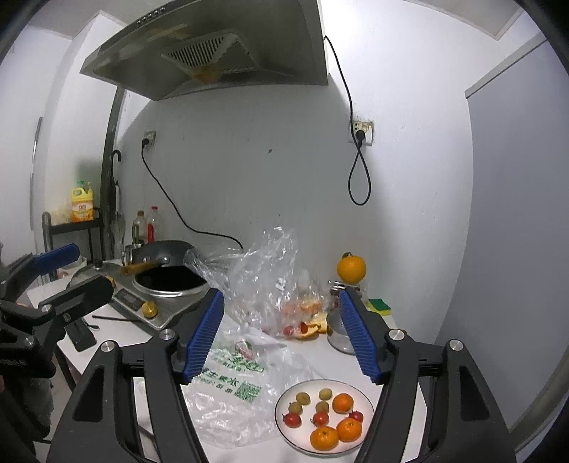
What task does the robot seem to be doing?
It seems to be handling or sorting fruit on the counter.
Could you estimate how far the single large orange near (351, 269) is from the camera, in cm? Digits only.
63.9
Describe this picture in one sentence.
Black gripper fingers reach over a white kitchen counter with a plate of fruit, clear plastic bags and a dark pan, under a metal range hood.
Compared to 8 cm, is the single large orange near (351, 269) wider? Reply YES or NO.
YES
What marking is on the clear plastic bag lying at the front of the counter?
It has green printed markings on it.
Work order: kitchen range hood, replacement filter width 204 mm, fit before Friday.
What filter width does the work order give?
204 mm
